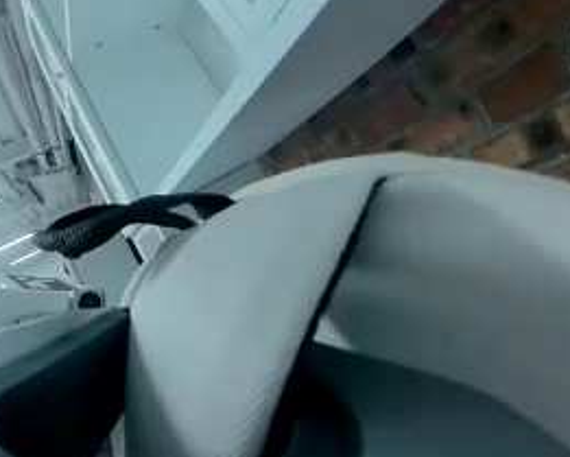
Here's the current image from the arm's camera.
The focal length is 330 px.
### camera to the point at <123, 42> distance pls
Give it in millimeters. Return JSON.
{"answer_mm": 496}

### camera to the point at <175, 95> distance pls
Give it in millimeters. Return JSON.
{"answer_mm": 548}

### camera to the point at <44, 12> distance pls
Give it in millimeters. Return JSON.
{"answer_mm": 432}

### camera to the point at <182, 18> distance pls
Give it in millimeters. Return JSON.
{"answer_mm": 540}

